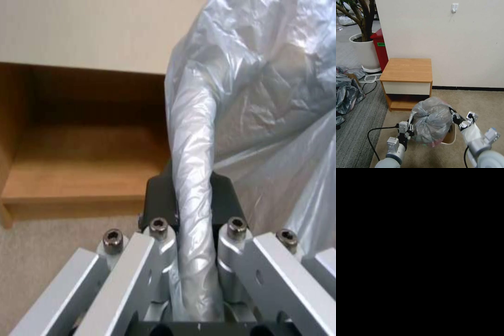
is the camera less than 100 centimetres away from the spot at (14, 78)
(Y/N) Y.
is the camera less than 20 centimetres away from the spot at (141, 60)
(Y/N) N.
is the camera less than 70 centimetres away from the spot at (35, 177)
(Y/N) Y.
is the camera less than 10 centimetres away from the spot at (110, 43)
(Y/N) N.
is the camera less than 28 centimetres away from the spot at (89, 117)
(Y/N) N.
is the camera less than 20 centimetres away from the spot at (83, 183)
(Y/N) N.
